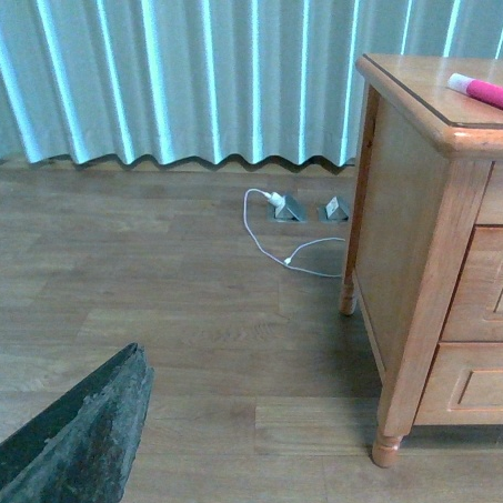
TCP aim correction toward the pink marker at (499, 96) - Right by 19 centimetres / up by 1 centimetre.
the pink marker at (499, 96) approach-axis distance ahead of gripper - 36 centimetres.
